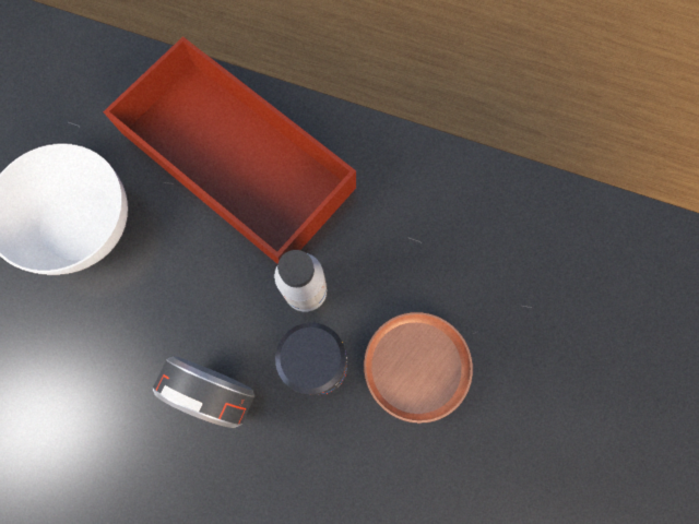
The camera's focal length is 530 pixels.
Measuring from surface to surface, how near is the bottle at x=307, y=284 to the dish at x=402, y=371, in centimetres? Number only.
6.1

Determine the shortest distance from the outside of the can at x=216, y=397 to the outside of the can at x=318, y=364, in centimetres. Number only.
3.7

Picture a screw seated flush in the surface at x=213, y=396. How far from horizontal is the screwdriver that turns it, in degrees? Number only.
65

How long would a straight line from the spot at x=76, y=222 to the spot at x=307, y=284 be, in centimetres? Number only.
27.6

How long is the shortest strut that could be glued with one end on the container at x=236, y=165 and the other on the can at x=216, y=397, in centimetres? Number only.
12.0

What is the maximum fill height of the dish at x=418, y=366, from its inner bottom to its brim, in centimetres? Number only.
1.3

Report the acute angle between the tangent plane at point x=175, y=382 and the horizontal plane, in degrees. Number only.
23

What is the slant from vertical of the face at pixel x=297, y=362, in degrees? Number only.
90

